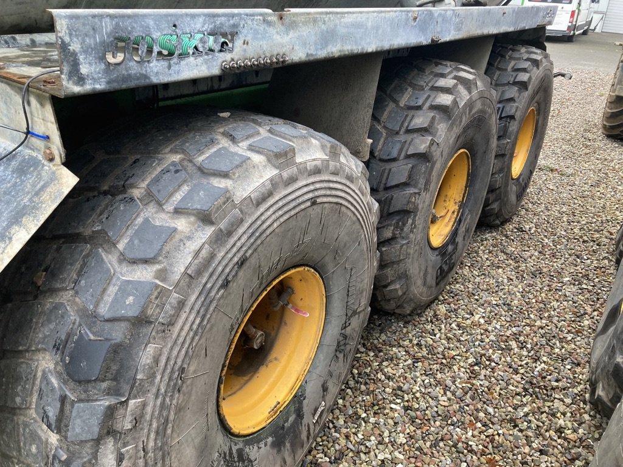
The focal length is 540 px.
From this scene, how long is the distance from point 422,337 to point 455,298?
451mm

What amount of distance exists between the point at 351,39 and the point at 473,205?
1.75m

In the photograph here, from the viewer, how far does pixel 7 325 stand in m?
1.14

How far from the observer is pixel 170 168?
124 cm

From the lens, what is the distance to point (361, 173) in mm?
1750

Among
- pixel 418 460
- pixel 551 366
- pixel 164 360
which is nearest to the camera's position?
pixel 164 360

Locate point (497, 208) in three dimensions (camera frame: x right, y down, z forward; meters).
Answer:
(1.25, -0.17, 3.65)

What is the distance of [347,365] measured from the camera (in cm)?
200

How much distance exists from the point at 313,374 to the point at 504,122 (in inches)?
87.2

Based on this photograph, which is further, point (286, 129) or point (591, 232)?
point (591, 232)

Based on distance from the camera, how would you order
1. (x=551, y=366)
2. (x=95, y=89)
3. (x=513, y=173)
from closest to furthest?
(x=95, y=89) → (x=551, y=366) → (x=513, y=173)

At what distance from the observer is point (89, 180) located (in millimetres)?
1251

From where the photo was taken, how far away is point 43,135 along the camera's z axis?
38.9 inches

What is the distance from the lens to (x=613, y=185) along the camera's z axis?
16.1ft

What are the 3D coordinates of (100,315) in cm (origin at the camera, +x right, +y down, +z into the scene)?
(-41, 16, 106)

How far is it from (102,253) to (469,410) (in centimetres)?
172

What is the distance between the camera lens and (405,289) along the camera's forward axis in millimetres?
2389

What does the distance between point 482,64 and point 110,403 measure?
2831 millimetres

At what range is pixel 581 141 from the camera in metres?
6.36

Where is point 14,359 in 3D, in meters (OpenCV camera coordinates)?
(-0.61, 0.26, 1.11)

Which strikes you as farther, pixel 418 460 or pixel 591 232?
pixel 591 232

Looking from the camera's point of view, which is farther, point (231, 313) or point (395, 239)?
point (395, 239)

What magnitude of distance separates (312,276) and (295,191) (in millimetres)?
387
